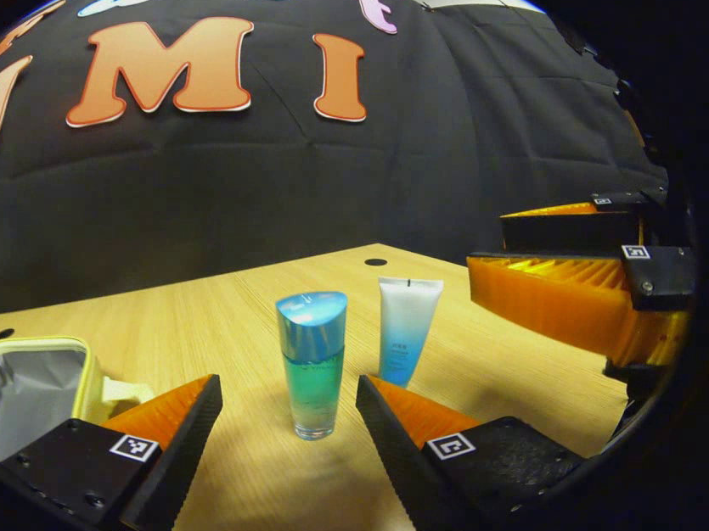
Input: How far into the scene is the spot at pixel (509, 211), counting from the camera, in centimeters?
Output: 64.7 centimeters
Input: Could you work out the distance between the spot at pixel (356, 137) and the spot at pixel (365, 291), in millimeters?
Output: 478 millimeters
